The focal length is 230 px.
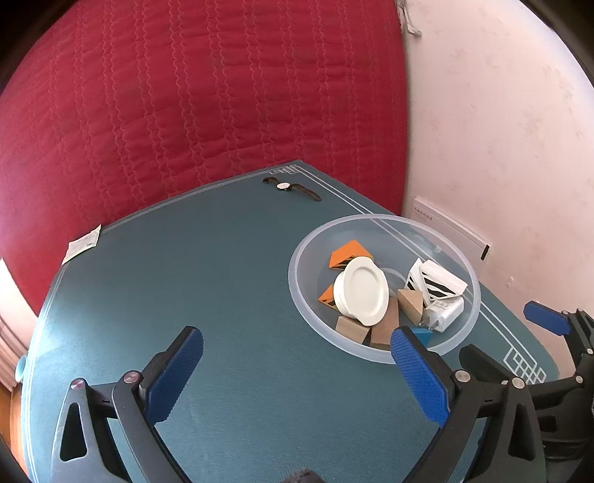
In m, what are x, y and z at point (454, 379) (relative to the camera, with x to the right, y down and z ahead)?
(0.056, 0.043, 0.060)

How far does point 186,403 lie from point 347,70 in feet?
2.826

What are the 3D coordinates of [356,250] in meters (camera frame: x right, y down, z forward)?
(0.072, -0.012, 0.276)

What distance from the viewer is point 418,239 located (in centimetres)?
30.3

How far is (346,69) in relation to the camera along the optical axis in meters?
0.523

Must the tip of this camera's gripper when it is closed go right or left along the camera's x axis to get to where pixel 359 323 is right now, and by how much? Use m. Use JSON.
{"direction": "right", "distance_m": 0.056}

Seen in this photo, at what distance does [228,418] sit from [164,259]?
0.936ft

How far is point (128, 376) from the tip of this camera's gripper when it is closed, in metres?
0.096

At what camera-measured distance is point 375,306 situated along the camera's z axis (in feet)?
0.700

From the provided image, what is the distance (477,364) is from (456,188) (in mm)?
825

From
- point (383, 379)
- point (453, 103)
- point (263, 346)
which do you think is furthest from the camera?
point (453, 103)

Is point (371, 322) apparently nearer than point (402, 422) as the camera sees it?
No

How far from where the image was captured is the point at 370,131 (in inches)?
27.00

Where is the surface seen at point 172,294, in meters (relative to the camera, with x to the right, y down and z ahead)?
(-0.175, 0.048, 0.282)

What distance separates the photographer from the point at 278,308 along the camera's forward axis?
0.254 m

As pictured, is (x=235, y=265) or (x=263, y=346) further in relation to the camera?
(x=235, y=265)

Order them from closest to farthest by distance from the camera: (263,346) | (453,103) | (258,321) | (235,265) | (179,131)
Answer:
(263,346) < (258,321) < (235,265) < (179,131) < (453,103)

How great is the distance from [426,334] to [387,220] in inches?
7.41

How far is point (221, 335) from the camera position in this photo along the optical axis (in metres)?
0.229

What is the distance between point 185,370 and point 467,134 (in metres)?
0.909

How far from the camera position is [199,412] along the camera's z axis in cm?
16.2

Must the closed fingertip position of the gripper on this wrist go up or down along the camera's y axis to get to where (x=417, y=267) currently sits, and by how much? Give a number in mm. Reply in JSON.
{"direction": "up", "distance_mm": 27}

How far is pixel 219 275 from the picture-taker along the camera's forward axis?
0.996ft

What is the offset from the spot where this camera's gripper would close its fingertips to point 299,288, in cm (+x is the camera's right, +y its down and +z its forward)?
(0.1, -0.7, 9.3)

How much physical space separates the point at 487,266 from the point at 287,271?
2.621 ft

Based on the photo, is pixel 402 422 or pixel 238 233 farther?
pixel 238 233

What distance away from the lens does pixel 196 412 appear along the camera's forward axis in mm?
162
